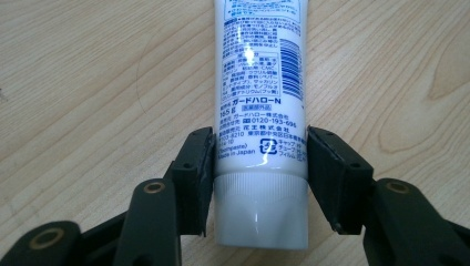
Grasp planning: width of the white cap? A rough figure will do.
31 mm.
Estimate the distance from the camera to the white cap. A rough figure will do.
74 mm.
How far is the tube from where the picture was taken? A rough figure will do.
76 mm.
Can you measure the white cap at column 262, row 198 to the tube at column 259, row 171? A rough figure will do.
9 mm.
